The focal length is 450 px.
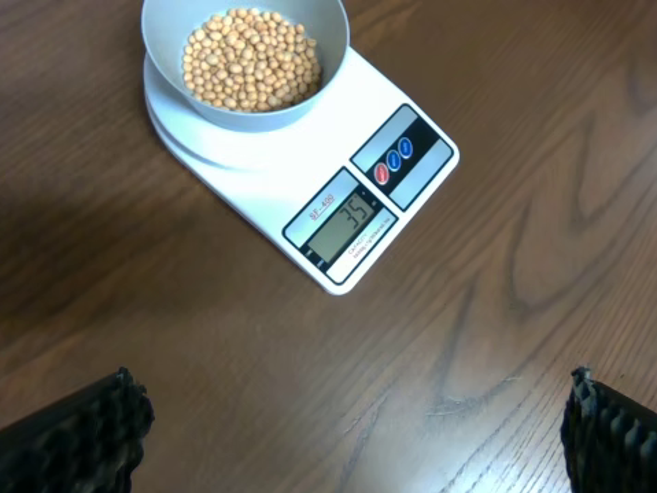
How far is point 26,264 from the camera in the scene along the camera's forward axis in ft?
0.988

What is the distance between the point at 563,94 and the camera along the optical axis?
38.3 centimetres

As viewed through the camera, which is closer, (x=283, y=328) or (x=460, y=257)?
(x=283, y=328)

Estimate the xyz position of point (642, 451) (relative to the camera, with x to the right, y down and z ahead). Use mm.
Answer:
(53, 34, 70)

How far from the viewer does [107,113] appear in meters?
0.332

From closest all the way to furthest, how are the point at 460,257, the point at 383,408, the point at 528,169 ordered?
the point at 383,408 → the point at 460,257 → the point at 528,169

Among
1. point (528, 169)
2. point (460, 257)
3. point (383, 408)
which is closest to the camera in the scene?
point (383, 408)

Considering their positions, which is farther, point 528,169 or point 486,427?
point 528,169

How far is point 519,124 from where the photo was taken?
37.0 centimetres

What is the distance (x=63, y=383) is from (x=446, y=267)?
0.267m

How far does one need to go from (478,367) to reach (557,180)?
172mm

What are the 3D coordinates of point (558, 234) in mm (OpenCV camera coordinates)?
(188, -10, 350)

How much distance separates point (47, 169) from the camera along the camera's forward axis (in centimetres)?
31.7

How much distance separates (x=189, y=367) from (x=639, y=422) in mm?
271

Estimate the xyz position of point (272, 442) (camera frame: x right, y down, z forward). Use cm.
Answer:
(-3.6, 12.7, 29.1)

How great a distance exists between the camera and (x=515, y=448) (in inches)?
12.05

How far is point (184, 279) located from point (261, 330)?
0.205ft

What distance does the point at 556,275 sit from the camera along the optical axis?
341 mm

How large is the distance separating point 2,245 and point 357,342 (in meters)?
0.242

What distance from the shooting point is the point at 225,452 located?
0.287 meters

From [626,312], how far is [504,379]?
0.400 feet

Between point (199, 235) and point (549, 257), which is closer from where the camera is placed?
point (199, 235)

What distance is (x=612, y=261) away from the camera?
13.76 inches
